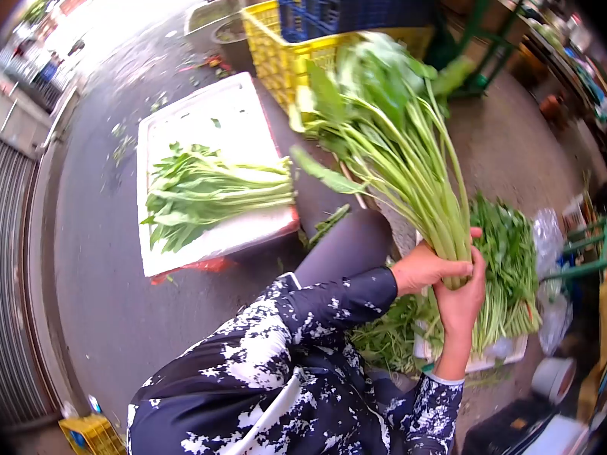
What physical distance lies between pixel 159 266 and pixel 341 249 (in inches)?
18.66

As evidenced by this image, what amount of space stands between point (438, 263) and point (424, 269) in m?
0.022

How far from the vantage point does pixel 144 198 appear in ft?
1.911

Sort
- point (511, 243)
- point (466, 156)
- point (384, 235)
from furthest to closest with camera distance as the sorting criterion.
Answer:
1. point (466, 156)
2. point (511, 243)
3. point (384, 235)

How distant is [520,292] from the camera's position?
0.449 meters

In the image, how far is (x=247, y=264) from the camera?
894 mm

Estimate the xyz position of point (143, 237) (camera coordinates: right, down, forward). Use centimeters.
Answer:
(-45.3, 2.4, 55.2)

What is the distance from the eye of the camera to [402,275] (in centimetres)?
29.2

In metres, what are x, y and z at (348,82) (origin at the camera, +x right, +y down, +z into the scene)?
(0.054, -0.174, 0.237)

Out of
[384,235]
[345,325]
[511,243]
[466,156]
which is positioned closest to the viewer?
[345,325]

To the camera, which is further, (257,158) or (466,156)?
(466,156)

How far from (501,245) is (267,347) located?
0.728 m

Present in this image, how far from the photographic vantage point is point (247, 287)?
89.6 centimetres

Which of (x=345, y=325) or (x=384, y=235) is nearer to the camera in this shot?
(x=345, y=325)

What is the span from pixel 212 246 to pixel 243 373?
16.76 inches

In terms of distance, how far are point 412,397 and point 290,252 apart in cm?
70.0

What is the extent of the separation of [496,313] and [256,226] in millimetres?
755

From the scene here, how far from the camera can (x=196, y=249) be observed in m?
0.549

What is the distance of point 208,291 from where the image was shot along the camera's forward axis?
88.6 cm

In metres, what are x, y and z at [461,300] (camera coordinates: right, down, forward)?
(0.225, 0.100, 0.263)

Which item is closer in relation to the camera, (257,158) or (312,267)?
(312,267)

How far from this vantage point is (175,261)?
54.3 centimetres

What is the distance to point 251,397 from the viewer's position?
133mm
